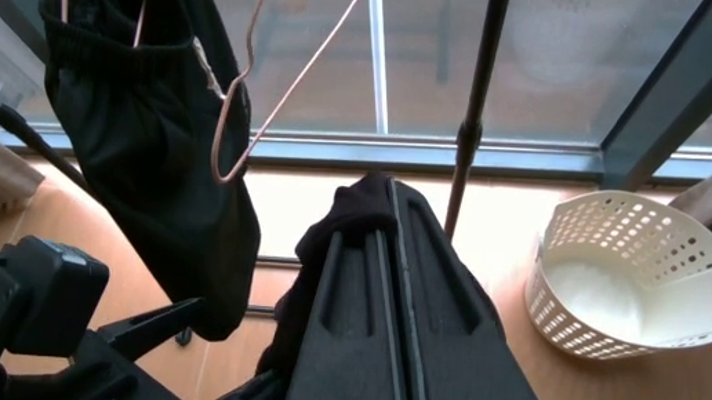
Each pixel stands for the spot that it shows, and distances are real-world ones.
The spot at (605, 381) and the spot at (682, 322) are 0.3 meters apart.
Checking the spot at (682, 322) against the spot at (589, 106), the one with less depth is the spot at (682, 322).
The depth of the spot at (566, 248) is 1.3 meters.
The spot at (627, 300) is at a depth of 1.2 meters.
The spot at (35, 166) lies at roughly 1.8 meters from the camera.
